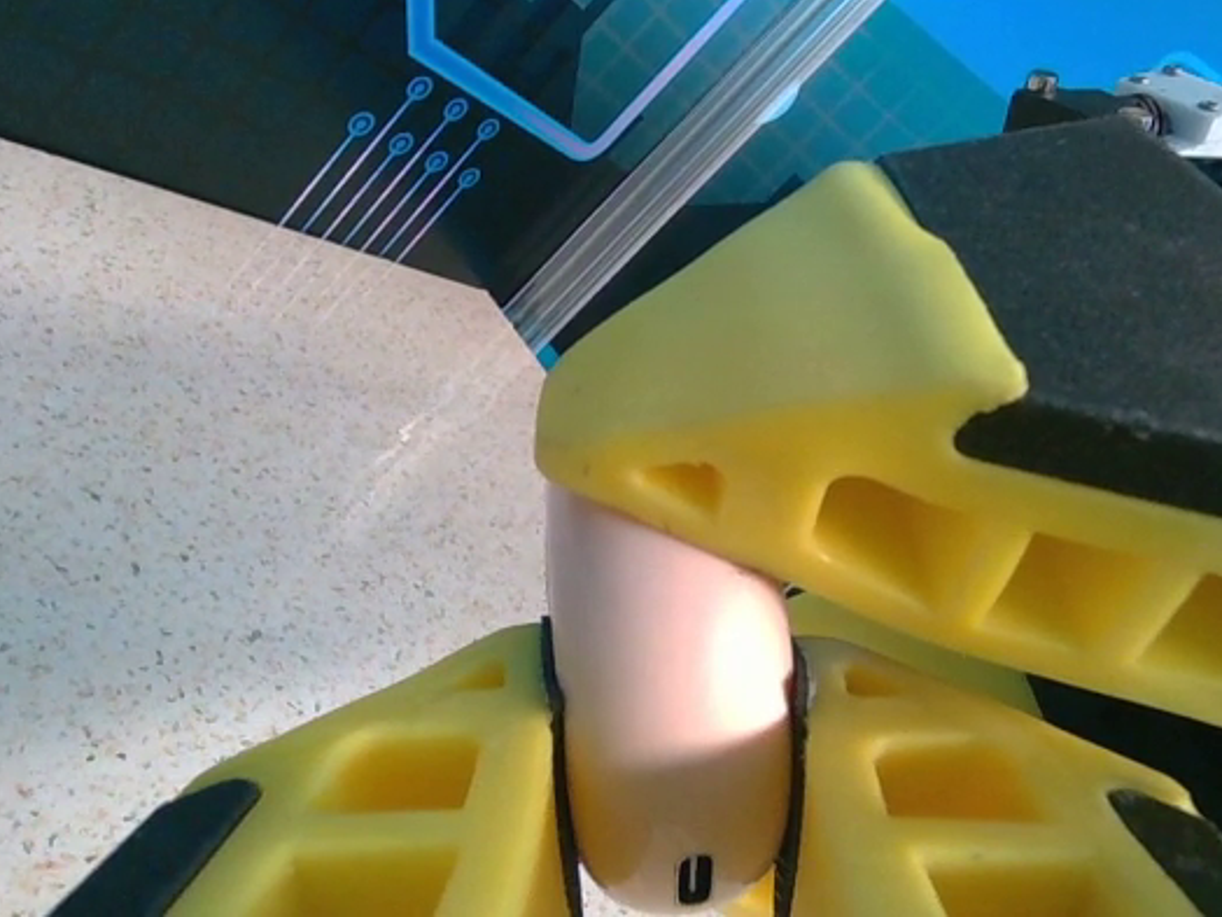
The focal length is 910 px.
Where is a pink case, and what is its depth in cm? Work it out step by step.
Location: (672, 696)
Endpoints: (565, 697), (787, 697)
Size in pixels = 787 - 565 = 222 px
Real size: about 1.8 cm
Depth = focal length * real size / size in pixels = 910 * 1.8 / 222 = 7.4 cm
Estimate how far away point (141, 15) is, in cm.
43.1
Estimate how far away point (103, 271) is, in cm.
41.3
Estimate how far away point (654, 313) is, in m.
0.077
